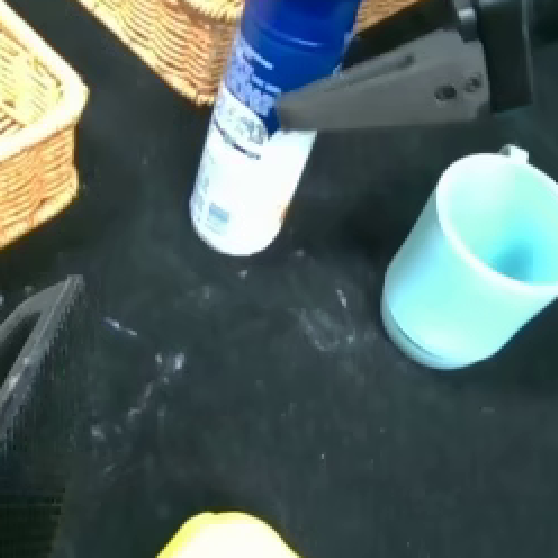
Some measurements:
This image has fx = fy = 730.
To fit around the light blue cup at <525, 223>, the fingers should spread seven centimetres.
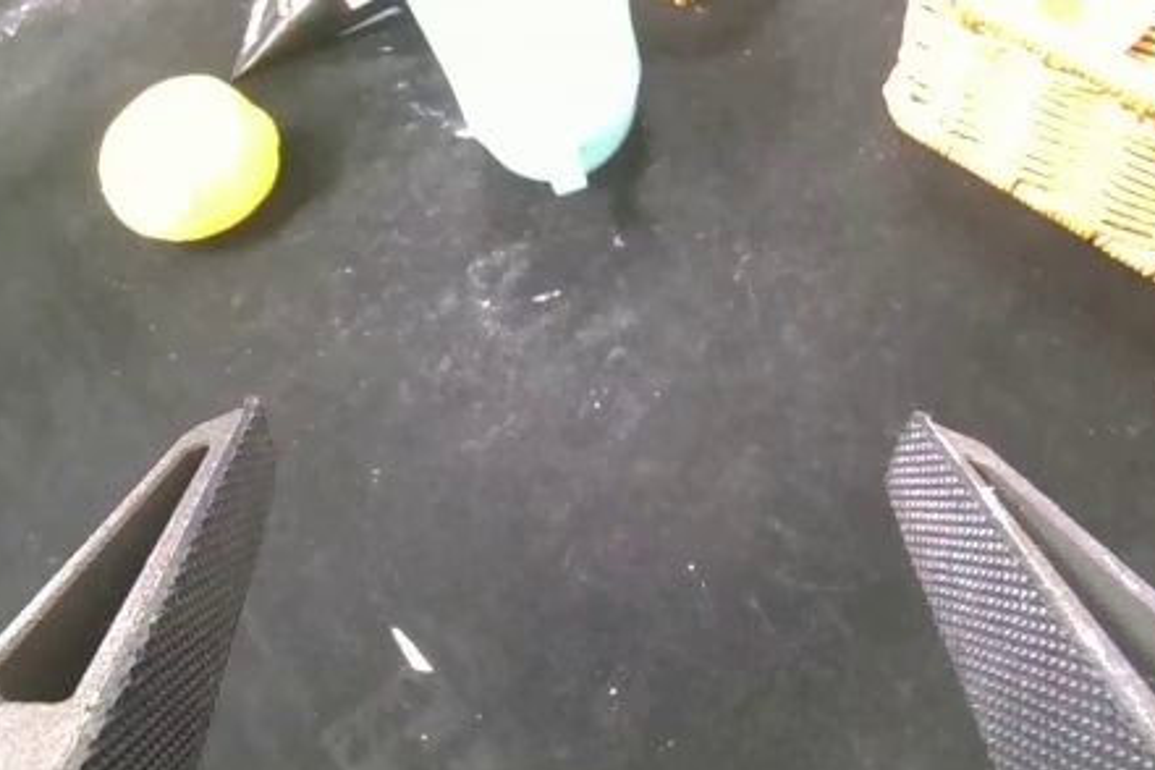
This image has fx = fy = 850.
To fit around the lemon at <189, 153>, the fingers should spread eight centimetres.
